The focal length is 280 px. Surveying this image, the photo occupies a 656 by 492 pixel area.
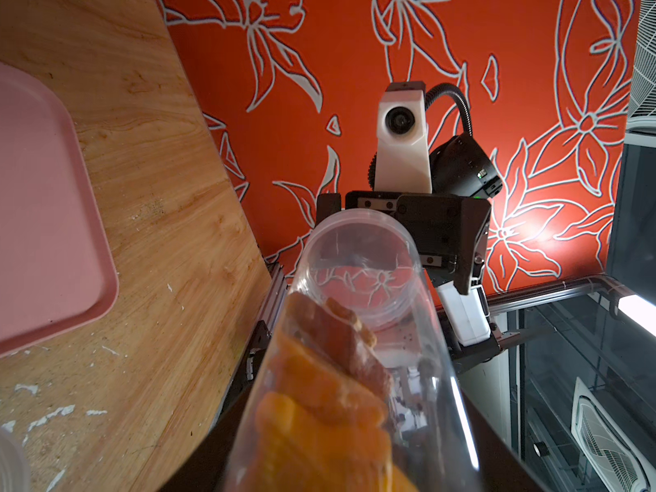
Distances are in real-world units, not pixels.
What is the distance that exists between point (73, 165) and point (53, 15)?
6.59 inches

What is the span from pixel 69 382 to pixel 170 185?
26.8 centimetres

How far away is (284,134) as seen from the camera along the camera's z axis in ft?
2.19

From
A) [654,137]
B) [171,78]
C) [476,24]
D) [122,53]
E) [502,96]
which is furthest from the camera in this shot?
[654,137]

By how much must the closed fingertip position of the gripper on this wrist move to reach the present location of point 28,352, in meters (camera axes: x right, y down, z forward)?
(-0.244, 0.031, 0.143)

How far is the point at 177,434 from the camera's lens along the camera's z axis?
0.35 m

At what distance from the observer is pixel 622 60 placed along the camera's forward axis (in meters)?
0.54

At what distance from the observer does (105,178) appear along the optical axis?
0.34m

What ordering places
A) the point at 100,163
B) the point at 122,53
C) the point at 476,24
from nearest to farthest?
the point at 100,163, the point at 122,53, the point at 476,24

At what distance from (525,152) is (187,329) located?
0.79 m

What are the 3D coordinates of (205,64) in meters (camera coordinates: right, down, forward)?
(-0.267, -0.377, 0.617)

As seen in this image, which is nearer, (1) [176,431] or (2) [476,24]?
(1) [176,431]

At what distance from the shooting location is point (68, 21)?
334 mm

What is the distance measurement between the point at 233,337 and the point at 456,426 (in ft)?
1.66

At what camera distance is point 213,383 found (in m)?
0.43

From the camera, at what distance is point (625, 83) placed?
1.824ft

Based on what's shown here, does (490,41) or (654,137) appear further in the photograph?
(654,137)

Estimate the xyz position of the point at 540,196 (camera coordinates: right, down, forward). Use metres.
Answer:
(0.556, -0.121, 0.677)

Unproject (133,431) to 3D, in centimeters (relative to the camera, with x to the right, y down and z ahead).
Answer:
(-19.9, 17.8, 30.4)

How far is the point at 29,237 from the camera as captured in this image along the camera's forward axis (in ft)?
0.83

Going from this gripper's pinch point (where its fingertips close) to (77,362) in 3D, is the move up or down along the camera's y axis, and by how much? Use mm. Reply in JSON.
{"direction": "down", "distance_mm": 51}

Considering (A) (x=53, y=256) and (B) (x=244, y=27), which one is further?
(B) (x=244, y=27)

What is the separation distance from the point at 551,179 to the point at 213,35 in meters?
0.86

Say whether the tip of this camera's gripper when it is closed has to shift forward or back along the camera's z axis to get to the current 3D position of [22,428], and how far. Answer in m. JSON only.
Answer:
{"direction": "forward", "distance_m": 0.130}

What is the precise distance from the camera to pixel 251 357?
1.754ft

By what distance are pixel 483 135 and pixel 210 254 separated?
0.65 m

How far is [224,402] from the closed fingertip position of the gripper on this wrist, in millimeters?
433
